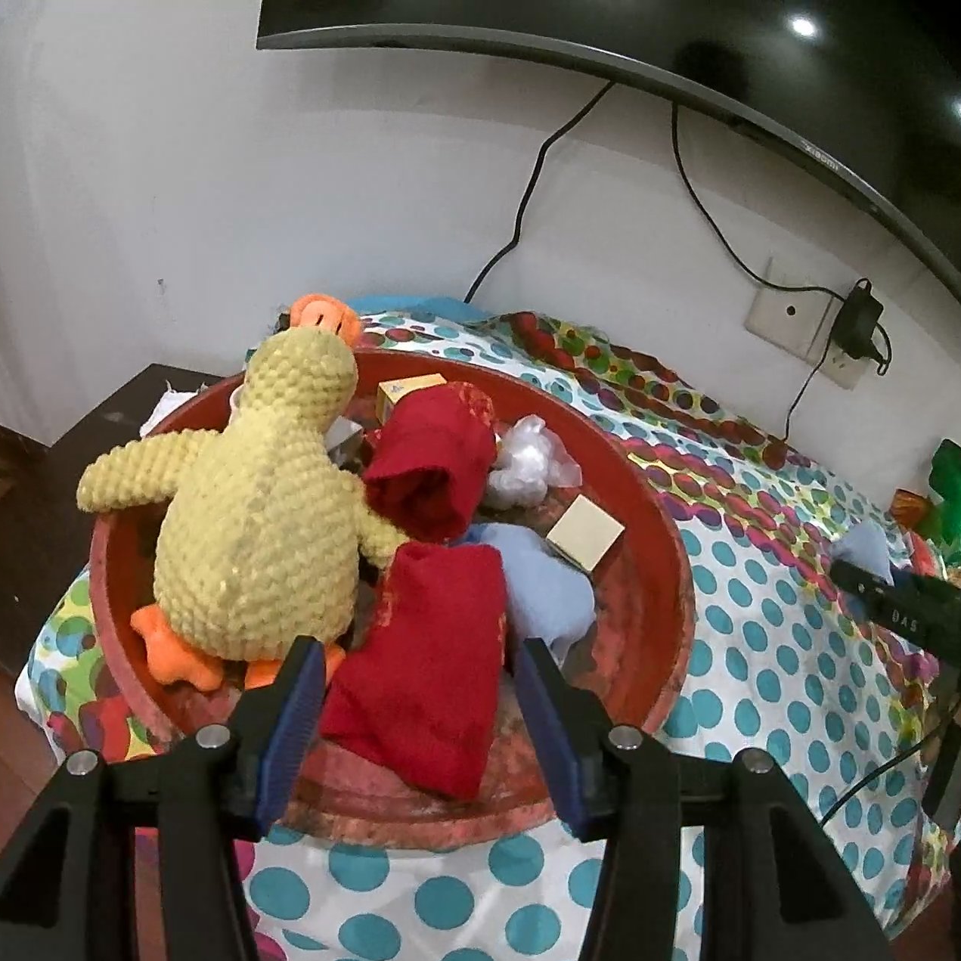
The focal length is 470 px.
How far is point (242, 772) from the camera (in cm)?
6.8
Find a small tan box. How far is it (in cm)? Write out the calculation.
Position in the image: (586, 534)
Edge pixels: (566, 556), (603, 509)
Size in the image = √((603 − 566)² + (556 − 509)²) = 60 px
Real size ≈ 2.9 cm
Distance = focal length × real size / size in the image = 470 × 2.9 / 60 = 22.7 cm
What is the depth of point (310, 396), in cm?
20.9
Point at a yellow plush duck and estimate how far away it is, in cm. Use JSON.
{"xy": [253, 522], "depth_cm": 16.7}
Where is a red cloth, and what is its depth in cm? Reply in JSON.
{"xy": [427, 666], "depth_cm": 16.7}
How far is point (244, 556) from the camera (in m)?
0.161
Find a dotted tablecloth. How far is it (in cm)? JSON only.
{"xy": [767, 628], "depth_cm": 25.0}
